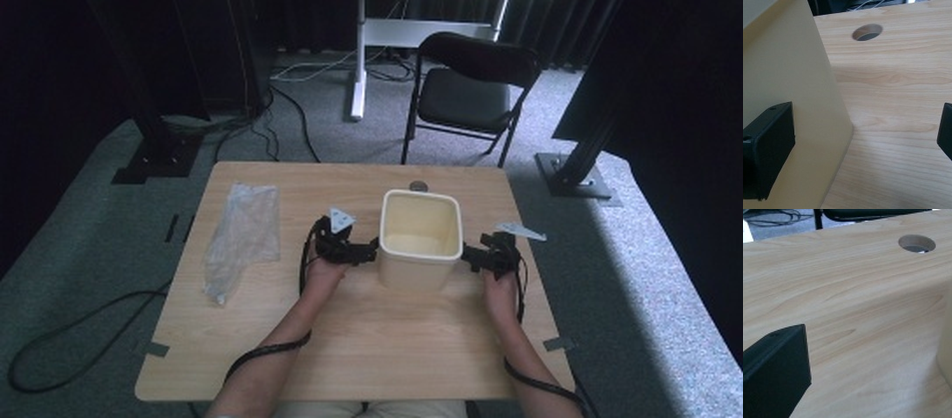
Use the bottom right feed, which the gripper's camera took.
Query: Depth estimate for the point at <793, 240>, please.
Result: Around 13.4 in.
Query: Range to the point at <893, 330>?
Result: Around 8.5 in.
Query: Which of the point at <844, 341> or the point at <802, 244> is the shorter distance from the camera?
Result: The point at <844, 341>.
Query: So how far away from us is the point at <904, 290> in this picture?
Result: Around 10.0 in.
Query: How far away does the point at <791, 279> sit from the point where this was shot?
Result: Around 11.0 in.
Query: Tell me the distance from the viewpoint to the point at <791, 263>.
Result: Around 11.9 in.
